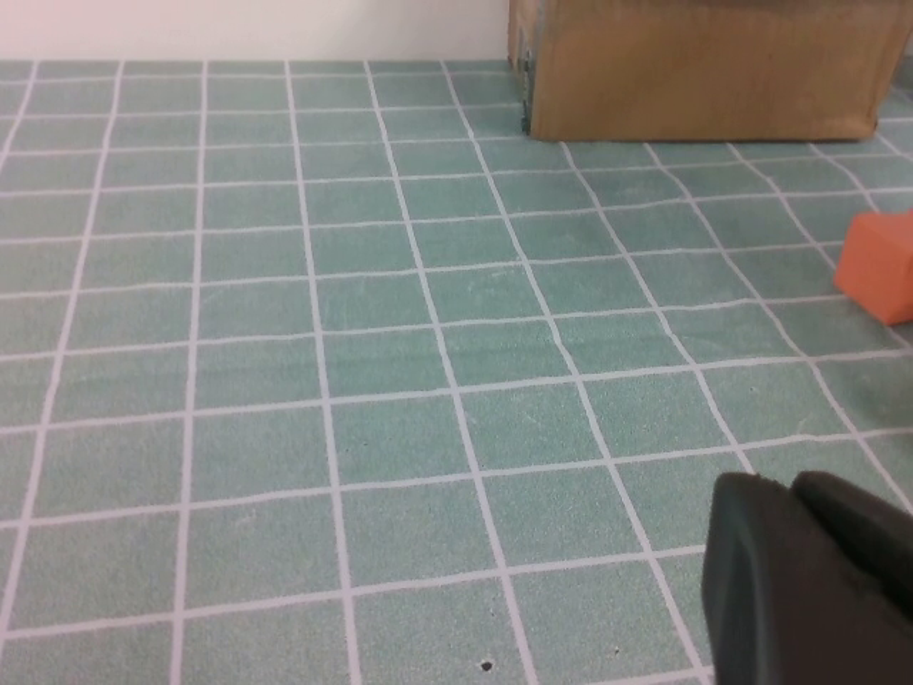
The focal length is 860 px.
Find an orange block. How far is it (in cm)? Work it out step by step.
Location: (876, 260)
Edges: (873, 213), (873, 316)
Size in the image = 316 - 213 = 103 px
Real size ≈ 4.3 cm
Depth = focal length × real size / size in the image = 860 × 4.3 / 103 = 35.9 cm
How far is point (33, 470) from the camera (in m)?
0.29
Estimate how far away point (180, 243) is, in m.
0.39
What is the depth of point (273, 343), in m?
0.34
